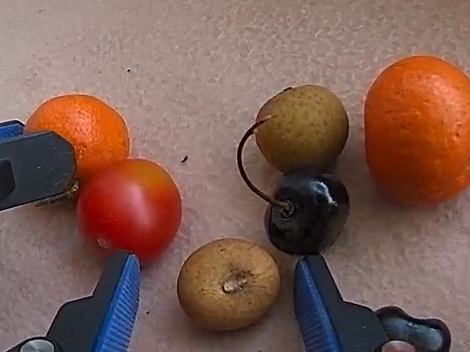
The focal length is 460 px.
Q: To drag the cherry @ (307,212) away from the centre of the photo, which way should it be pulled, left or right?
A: Right.
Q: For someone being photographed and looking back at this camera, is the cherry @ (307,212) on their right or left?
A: Left.
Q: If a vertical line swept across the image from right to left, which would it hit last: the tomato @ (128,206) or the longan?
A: The tomato.
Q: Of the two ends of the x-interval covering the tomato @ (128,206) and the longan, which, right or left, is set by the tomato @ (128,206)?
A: Left.
